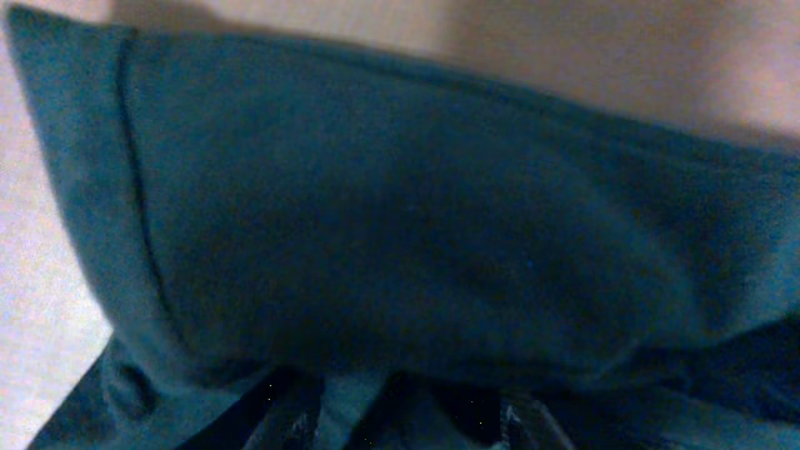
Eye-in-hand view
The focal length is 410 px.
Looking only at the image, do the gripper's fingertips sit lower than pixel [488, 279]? yes
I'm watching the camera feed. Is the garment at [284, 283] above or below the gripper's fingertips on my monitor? above
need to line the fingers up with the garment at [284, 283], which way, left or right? left
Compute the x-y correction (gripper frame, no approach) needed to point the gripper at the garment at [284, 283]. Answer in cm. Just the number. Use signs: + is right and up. -2.6, 2.0
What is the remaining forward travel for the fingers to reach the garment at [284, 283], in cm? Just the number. 0.6
